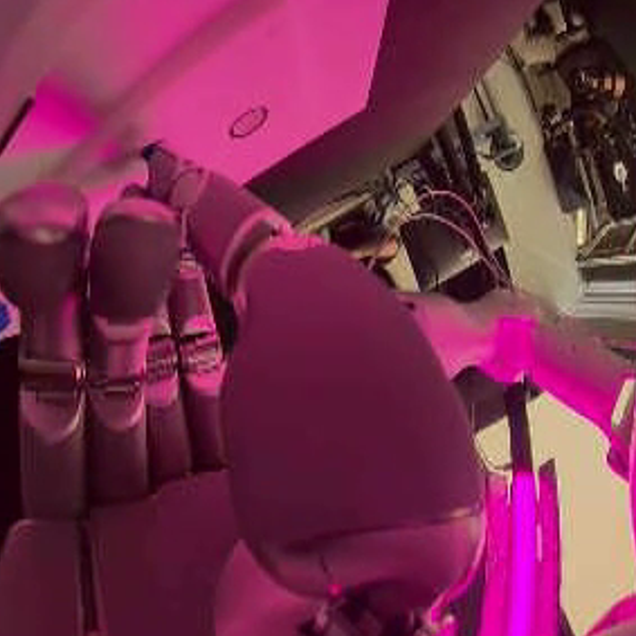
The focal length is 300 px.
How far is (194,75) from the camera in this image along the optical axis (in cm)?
9.2

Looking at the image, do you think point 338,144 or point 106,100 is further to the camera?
point 338,144

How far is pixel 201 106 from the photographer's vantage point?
0.11 metres

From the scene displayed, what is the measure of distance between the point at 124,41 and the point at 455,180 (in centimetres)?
62.8

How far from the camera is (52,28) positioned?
1.27 inches

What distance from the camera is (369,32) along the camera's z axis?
0.14 meters

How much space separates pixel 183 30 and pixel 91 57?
0.03m

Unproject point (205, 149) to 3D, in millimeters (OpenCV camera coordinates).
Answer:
(-59, -74, 145)

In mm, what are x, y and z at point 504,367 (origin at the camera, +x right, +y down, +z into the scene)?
(330, 72, 492)

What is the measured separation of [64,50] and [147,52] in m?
0.03

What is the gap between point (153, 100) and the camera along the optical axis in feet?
0.29

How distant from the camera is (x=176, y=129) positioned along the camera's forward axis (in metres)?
0.11

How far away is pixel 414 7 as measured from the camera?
0.13m

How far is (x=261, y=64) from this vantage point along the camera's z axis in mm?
112

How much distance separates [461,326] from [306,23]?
431 mm

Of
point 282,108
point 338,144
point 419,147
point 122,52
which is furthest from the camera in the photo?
point 419,147

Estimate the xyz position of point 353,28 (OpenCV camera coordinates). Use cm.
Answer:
(2.4, -11.3, 12.4)

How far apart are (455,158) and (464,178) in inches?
1.45

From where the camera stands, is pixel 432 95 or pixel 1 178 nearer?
pixel 1 178

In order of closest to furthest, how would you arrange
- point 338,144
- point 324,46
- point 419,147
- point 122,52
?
point 122,52
point 324,46
point 338,144
point 419,147

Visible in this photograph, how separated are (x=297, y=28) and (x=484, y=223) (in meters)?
0.62

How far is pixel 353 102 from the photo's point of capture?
0.701 feet

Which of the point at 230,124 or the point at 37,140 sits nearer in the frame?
the point at 37,140
